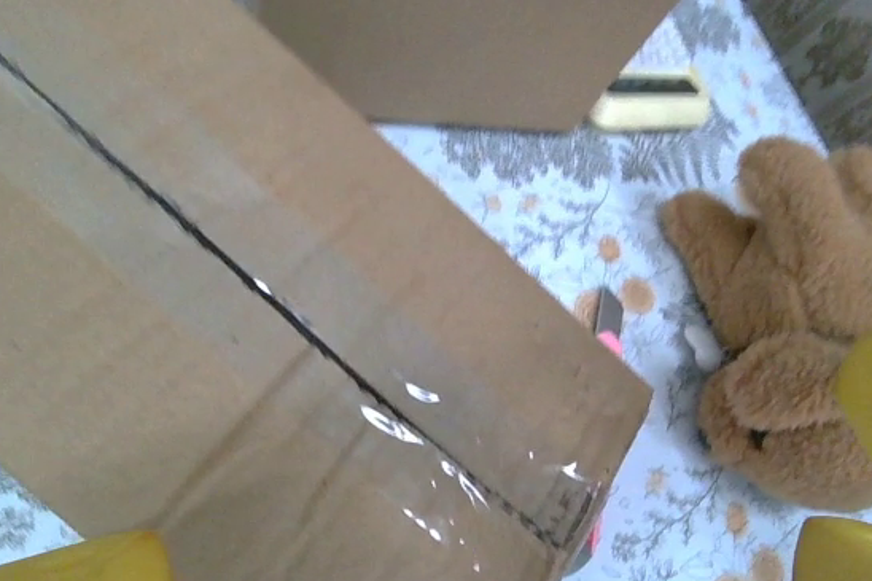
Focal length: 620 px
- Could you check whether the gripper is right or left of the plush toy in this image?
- left
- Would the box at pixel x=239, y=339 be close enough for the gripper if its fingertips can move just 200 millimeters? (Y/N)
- Y
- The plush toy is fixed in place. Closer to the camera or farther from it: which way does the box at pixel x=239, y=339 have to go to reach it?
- farther
